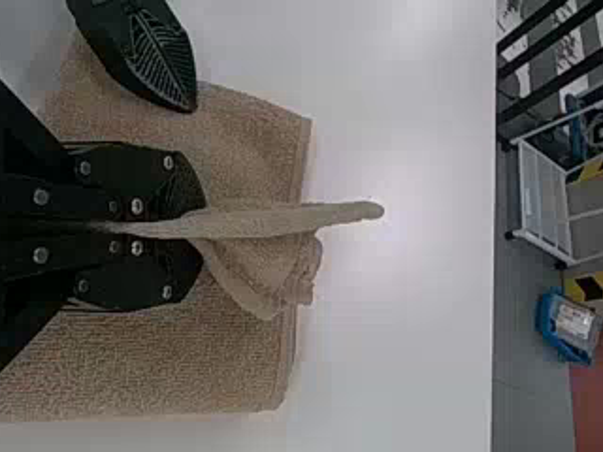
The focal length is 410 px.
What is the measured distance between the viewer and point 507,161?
6.544ft

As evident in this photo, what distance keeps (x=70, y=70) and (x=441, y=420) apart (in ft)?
1.235

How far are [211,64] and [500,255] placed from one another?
1.717m

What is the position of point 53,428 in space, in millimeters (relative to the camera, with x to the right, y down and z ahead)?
(-124, 102, 220)

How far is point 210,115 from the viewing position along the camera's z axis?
1.011 ft

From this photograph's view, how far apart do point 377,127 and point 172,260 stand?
0.270 m

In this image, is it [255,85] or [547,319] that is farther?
[547,319]

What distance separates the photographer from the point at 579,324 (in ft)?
5.351

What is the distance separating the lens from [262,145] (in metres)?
0.317

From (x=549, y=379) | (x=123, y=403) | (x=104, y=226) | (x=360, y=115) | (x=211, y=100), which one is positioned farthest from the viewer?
(x=549, y=379)

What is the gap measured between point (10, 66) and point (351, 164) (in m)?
0.252

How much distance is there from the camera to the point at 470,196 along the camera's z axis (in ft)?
1.431

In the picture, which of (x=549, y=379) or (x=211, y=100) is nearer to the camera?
(x=211, y=100)

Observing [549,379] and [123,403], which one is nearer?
[123,403]

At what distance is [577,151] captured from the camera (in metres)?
2.049

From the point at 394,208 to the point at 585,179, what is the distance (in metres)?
2.106

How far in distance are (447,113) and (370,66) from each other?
11.2cm

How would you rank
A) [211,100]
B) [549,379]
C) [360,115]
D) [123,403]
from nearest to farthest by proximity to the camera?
[123,403] → [211,100] → [360,115] → [549,379]

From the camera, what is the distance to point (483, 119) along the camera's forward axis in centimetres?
49.8

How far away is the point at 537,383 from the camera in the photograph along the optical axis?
160.2 centimetres

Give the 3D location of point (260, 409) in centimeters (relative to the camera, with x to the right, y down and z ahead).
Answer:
(-2.5, 11.5, 26.0)

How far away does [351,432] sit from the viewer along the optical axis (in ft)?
0.960

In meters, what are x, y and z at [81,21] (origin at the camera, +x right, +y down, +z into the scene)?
(-0.130, -0.122, 0.257)
